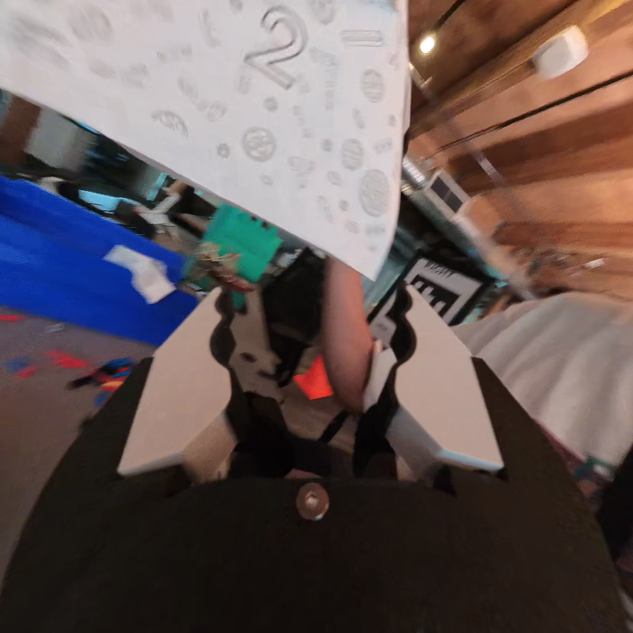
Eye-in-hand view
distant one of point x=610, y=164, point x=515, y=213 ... point x=515, y=213
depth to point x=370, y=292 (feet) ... 14.8
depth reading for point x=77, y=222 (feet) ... 1.5
